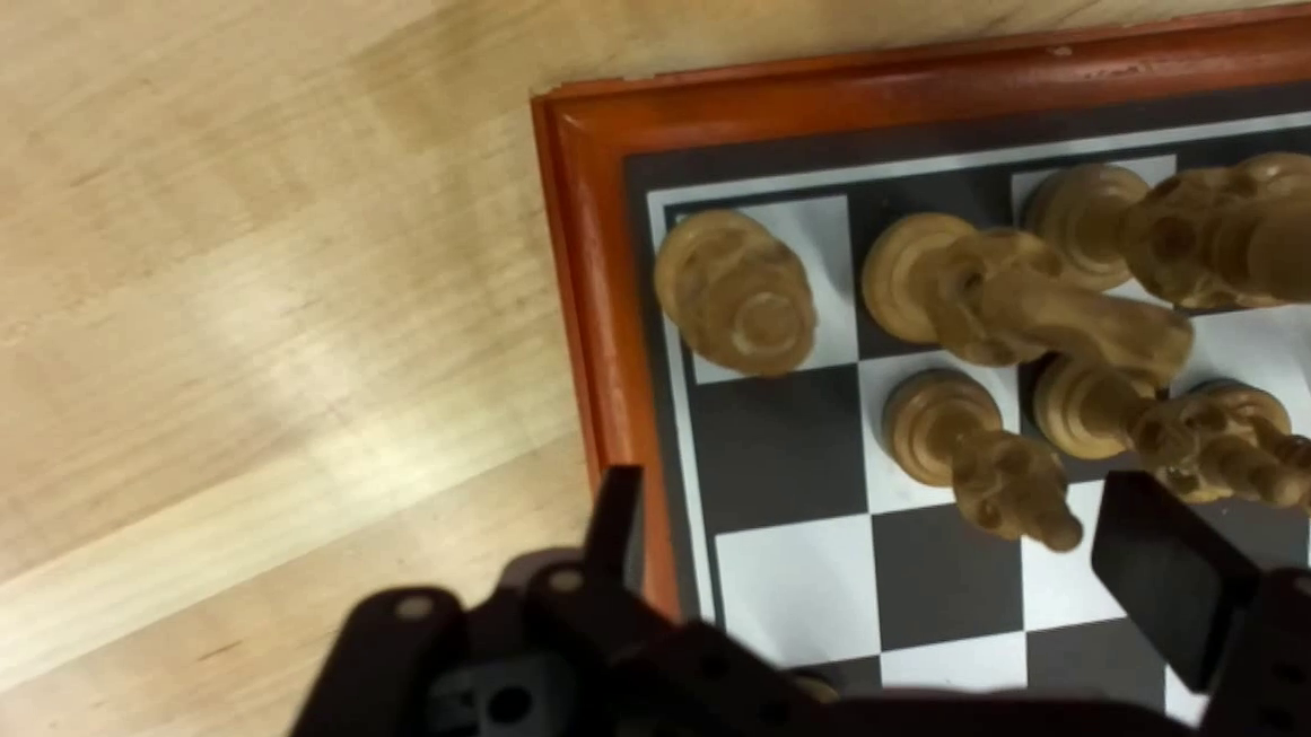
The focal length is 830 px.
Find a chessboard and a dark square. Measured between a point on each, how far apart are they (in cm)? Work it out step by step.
Chessboard: pixel (838, 568), depth ≈ 21.8 cm
Dark square: pixel (949, 568), depth ≈ 22.0 cm
Difference across the image ≈ 3.0 cm
Depth difference = 22.0 - 21.8 = 0.2 cm
Straight-line distance = sqrt(difference across the image^2 + depth difference^2) = sqrt(3.0^2 + 0.2^2) = 3.0 cm
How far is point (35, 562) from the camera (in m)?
0.22
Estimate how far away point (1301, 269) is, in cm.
12.5
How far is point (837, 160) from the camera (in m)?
0.19
